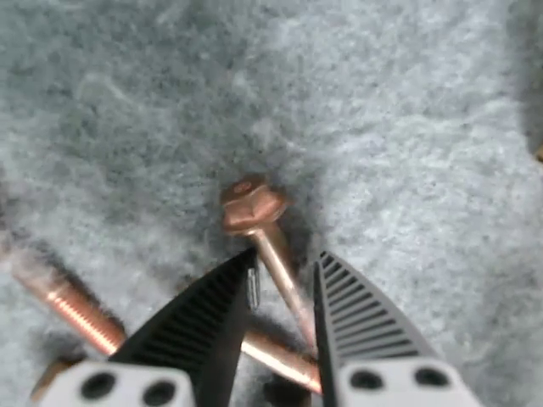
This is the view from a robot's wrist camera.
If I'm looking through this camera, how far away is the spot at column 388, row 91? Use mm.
107 mm
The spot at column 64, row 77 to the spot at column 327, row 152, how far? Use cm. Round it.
7 cm
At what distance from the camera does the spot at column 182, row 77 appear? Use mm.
104 mm
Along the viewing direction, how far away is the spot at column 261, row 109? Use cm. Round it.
11 cm
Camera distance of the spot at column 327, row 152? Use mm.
111 mm
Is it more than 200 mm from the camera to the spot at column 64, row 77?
No
